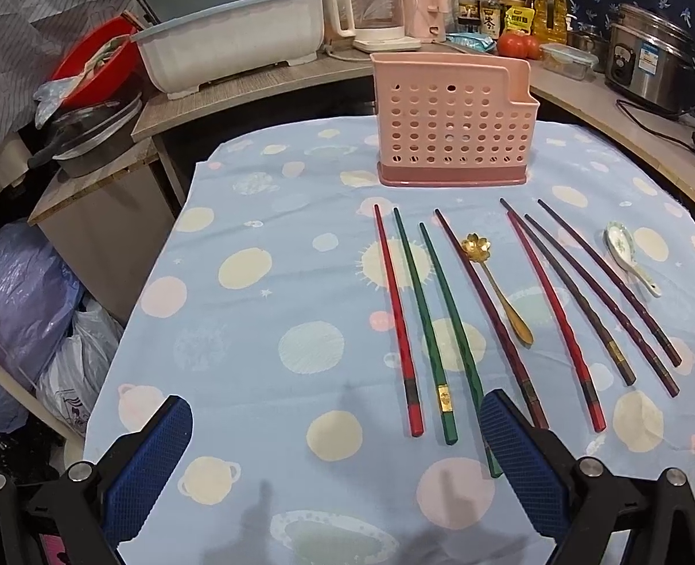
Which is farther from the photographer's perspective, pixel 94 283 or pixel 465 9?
pixel 465 9

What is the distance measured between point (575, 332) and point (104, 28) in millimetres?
1147

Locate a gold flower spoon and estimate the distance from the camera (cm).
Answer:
(496, 286), 27.9 cm

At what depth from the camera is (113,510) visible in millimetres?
54

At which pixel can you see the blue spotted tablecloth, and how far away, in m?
[264, 321], 0.274 m

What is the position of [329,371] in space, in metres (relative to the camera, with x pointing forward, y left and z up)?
(0.240, 0.013, -0.062)

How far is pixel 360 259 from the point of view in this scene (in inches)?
12.34

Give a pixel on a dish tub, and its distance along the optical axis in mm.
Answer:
[229,48], 561 mm

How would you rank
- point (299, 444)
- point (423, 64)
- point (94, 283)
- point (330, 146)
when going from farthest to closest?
point (94, 283), point (330, 146), point (423, 64), point (299, 444)

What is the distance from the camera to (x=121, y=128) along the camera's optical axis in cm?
60.9

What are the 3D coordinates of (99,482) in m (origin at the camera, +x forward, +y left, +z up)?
(0.058, 0.058, -0.047)

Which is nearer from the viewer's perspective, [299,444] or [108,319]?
[299,444]

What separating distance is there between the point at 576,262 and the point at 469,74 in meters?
0.21

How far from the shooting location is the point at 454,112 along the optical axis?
0.32 meters

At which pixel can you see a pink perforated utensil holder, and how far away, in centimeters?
(453,128), 33.7 centimeters

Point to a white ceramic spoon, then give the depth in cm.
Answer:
[628,255], 28.6 cm

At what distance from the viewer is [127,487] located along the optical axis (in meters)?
0.06

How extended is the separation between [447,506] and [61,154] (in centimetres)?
88.2

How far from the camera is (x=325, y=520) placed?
0.559ft

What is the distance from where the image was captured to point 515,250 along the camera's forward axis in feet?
1.01

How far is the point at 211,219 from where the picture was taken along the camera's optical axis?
0.38 meters

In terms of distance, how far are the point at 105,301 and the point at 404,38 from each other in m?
1.02
